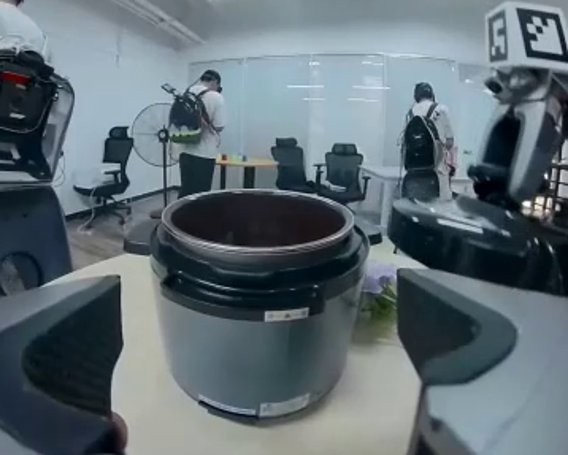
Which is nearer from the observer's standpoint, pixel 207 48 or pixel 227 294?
pixel 227 294

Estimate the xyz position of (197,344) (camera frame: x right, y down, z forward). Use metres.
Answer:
(-0.074, 0.107, 0.205)

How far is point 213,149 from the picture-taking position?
215.2 centimetres

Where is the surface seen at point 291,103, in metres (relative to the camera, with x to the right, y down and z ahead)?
(0.133, -1.954, 3.451)

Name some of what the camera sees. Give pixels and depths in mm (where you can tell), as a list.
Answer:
- small flower [375,295]
- pot [259,238]: 381 mm

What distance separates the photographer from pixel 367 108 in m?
3.27

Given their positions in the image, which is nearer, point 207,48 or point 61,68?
point 61,68

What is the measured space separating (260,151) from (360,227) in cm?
374.4

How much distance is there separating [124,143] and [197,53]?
2.36 meters

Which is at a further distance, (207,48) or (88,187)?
(207,48)

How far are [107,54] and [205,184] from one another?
2.39m

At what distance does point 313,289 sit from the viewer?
0.19m

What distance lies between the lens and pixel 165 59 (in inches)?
125.07

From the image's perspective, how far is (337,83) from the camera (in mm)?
3213

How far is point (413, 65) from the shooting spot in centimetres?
288.5

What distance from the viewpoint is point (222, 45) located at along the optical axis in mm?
3283

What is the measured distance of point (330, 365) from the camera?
24.7cm

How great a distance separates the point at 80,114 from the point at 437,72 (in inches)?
201.59
